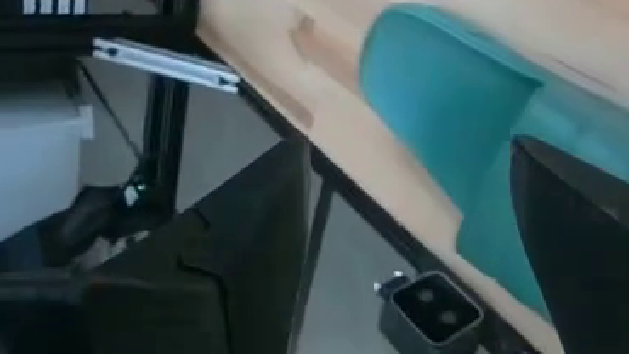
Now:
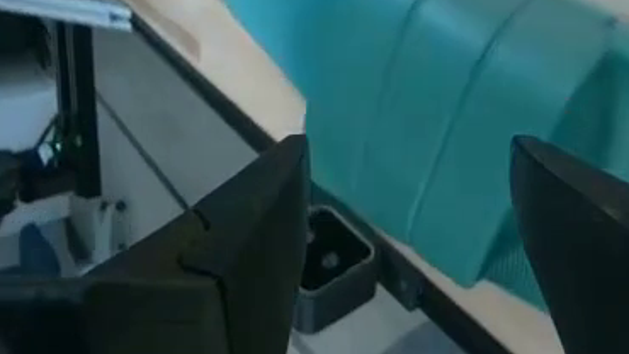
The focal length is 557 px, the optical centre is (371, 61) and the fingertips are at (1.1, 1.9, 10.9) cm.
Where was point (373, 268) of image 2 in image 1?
[479, 327]
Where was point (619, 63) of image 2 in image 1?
out of view
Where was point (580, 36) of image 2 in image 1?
out of view
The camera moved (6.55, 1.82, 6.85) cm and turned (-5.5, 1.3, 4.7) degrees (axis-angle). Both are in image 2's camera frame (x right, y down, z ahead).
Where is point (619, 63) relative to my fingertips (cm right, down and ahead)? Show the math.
Match in image 1: out of view, so can't triangulate
Estimated depth: about 14.8 cm
Right of the camera = (x - centre x) * depth / focal length = (619 - 371) * 14.8 / 557 = 6.6 cm
Down from the camera = (y - centre y) * depth / focal length = (63 - 61) * 14.8 / 557 = 0.1 cm
Offset = (right, down, depth) - fingertips = (6.6, 0.1, 14.8) - (1.1, 1.9, 10.9) = (5.5, -1.8, 3.9) cm
Would closing now pinch that exact spot? no
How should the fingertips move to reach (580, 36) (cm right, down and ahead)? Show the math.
Match in image 1: out of view, so can't triangulate
Estimated depth: about 14.9 cm
Right of the camera = (x - centre x) * depth / focal length = (580 - 371) * 14.9 / 557 = 5.6 cm
Down from the camera = (y - centre y) * depth / focal length = (36 - 61) * 14.9 / 557 = -0.7 cm
Offset = (right, down, depth) - fingertips = (5.6, -0.7, 14.9) - (1.1, 1.9, 10.9) = (4.5, -2.6, 4.0) cm
Would closing now pinch that exact spot? no
